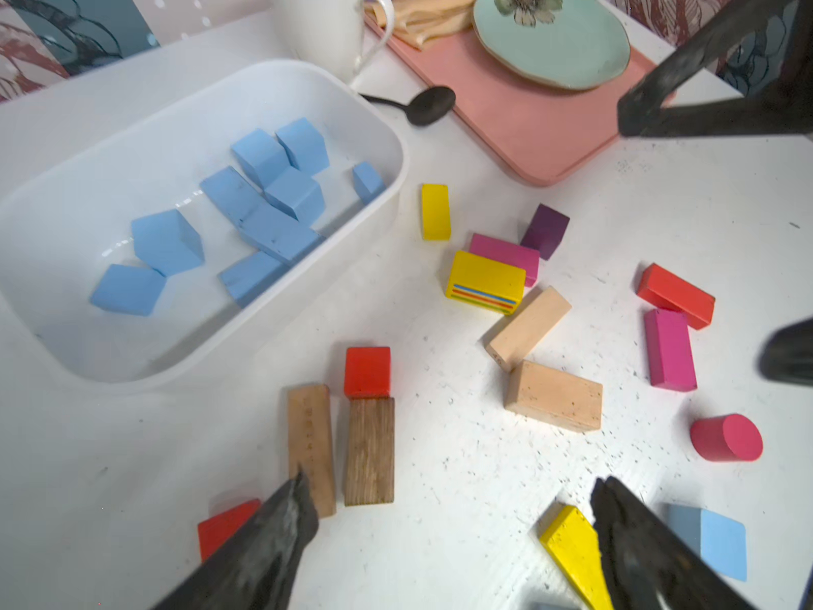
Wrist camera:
Once the photo is flipped left to right, which side of the frame holds the white tub located at <69, 222>, right or left?
right
A vertical line starts at the photo's centre and slides sideways. To cross the white tub located at <69, 222> before reaching a side edge, which way should it slide, left or right?
left
